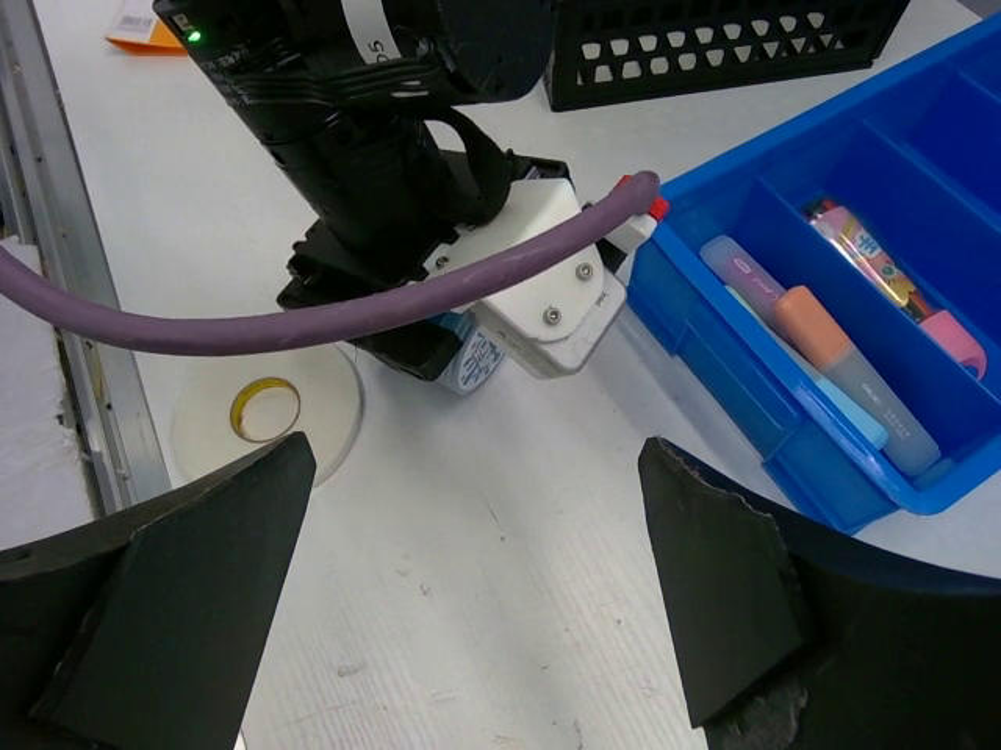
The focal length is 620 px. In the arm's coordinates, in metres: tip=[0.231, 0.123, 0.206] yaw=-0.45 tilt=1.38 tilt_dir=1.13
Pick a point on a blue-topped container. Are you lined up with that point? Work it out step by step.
Blue-topped container: pixel (912, 121)
Going straight down, the gripper lands at: (492, 588)
Error right in the picture ≈ 0.280 m
Error up in the picture ≈ 0.297 m
Picture right, in the arm's axes = (cos(yaw), sin(yaw)) = (cos(-0.45), sin(-0.45)) = (0.900, -0.435)
Picture up, in the arm's axes = (-sin(yaw), cos(yaw)) = (0.435, 0.900)
Move = error right · picture right + error up · picture up = 0.280 · (0.900, -0.435) + 0.297 · (0.435, 0.900) = (0.381, 0.145) m
Target = tip + move = (0.231, 0.123) + (0.381, 0.145) = (0.612, 0.268) m
Length of the move = √(0.381² + 0.145²) = 0.408 m
Lined up (within 0.02 m)? 0.408 ≥ 0.02, so no
